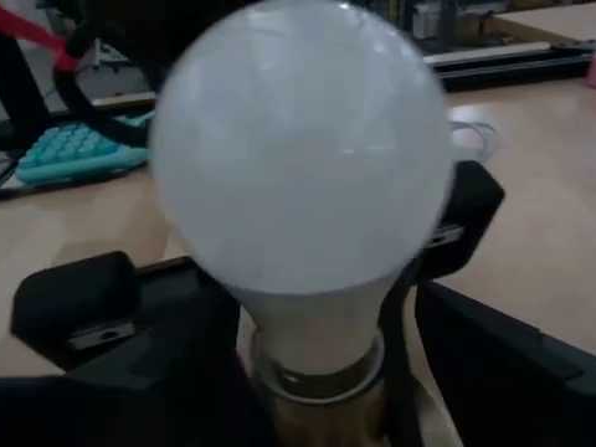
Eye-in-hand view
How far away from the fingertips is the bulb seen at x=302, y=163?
roughly 5.8 centimetres

